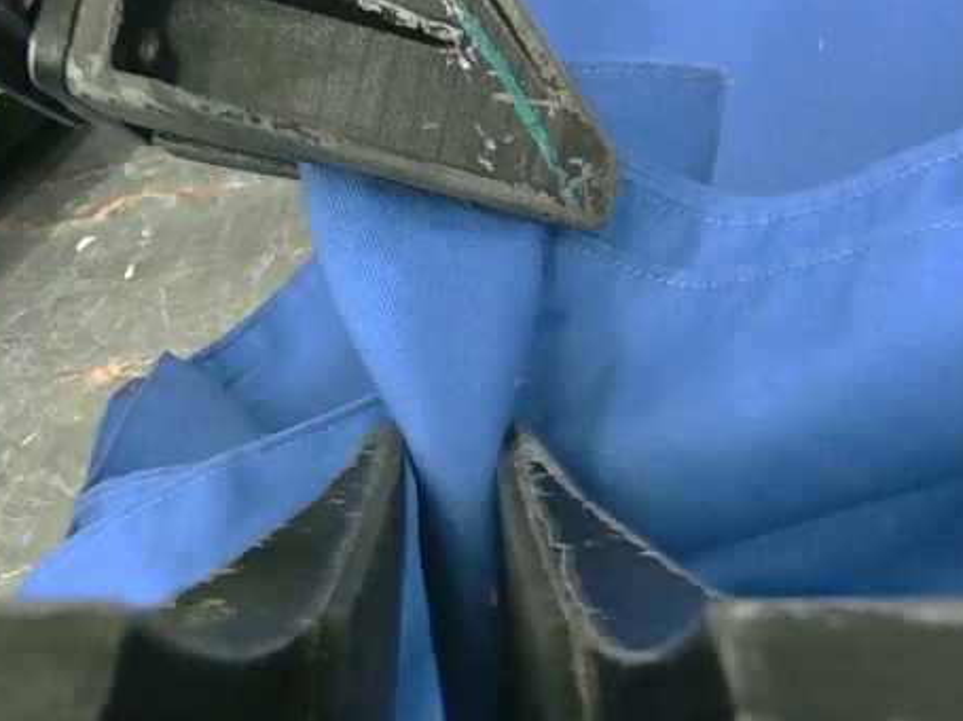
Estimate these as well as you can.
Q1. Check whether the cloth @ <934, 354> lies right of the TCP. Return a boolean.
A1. true

